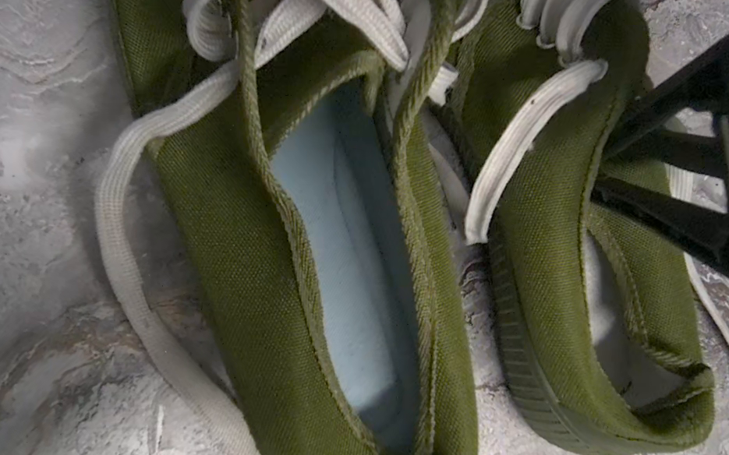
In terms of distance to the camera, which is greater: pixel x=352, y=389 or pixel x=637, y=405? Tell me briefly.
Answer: Of pixel x=352, y=389 and pixel x=637, y=405, the camera is farther from pixel x=637, y=405.
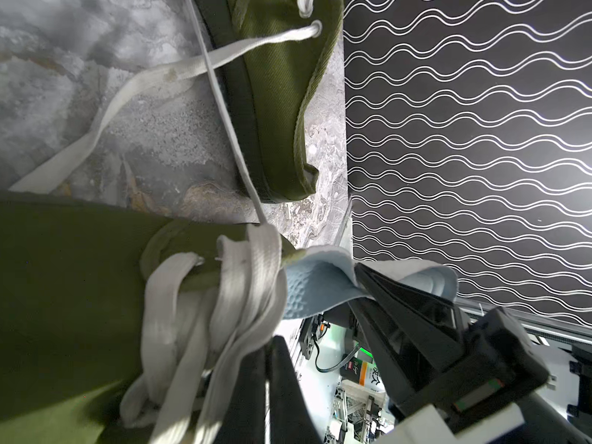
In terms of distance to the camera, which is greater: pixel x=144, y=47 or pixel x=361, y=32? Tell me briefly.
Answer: Of pixel x=144, y=47 and pixel x=361, y=32, the camera is farther from pixel x=361, y=32.
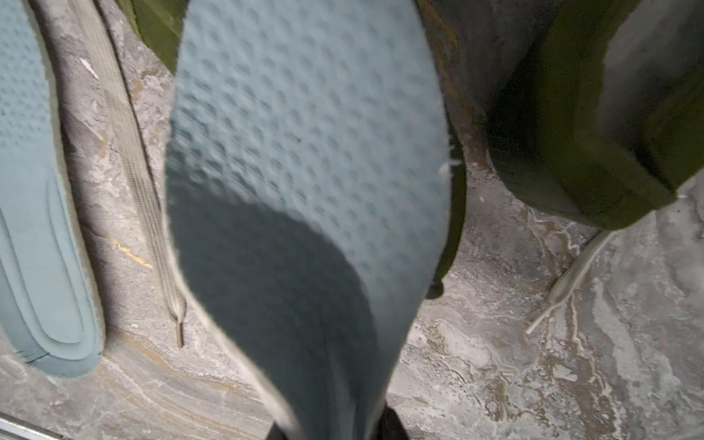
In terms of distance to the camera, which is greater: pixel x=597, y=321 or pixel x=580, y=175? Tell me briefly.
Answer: Of pixel x=597, y=321 and pixel x=580, y=175, the camera is farther from pixel x=597, y=321.
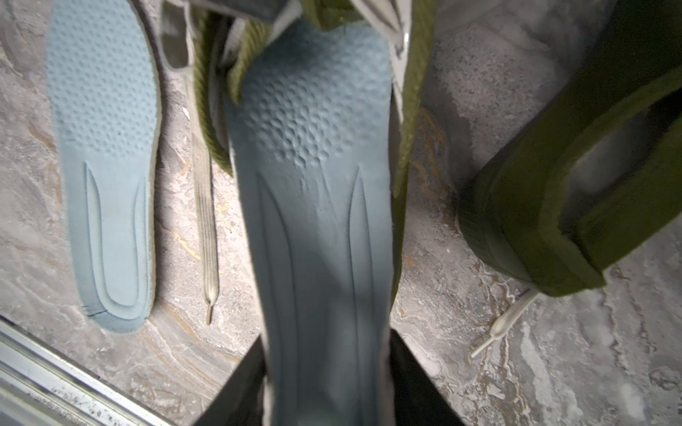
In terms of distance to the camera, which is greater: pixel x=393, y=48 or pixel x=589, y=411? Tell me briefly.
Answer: Of pixel x=393, y=48 and pixel x=589, y=411, the camera is farther from pixel x=589, y=411.
